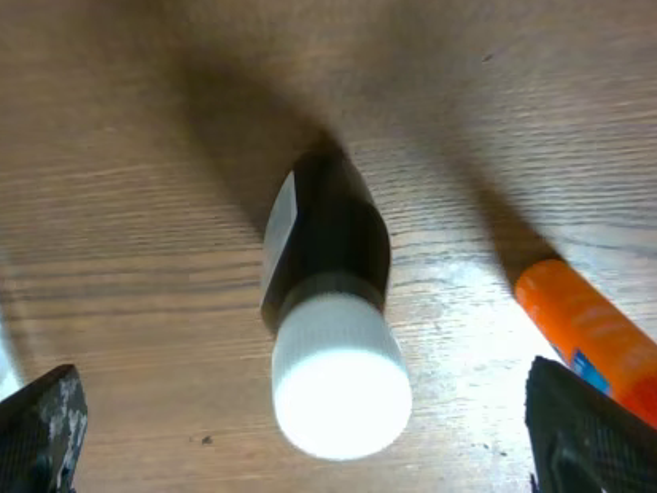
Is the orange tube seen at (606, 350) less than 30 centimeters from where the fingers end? Yep
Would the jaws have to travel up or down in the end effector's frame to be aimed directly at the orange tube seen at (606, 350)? Down
